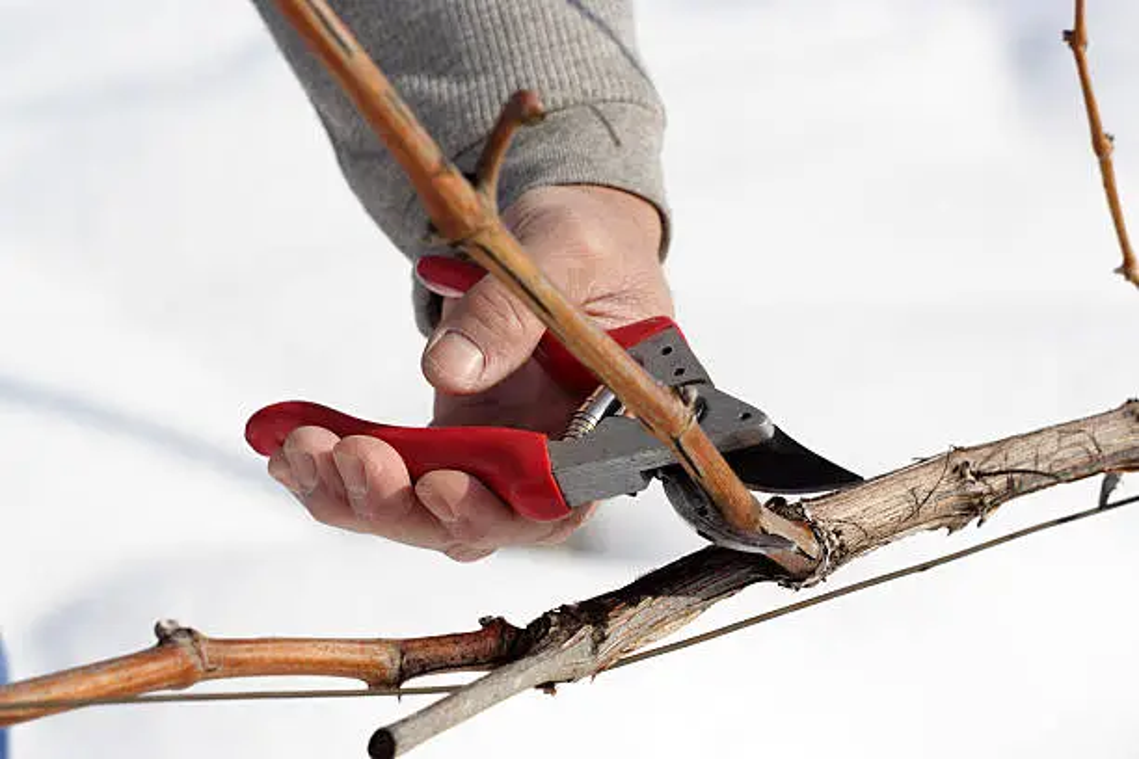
Distance (the point at (605, 75), the pruning shears seen at (592, 436)) (centimetres) = 27.9
point-to-point distance the metal blade seen at (788, 467)–the red handle seen at (432, 452) (centimetres) = 12.6
true distance the point at (618, 129) to the point at (23, 605) (centimetres) = 33.0
the metal blade seen at (788, 467) distance to camera (centimetres) = 72.3
the red handle seen at (432, 452) distance from lens (centimetres) = 75.1
closest between the point at (618, 129) and the pruning shears = pruning shears
the point at (97, 553) depth value (centimetres) = 92.6
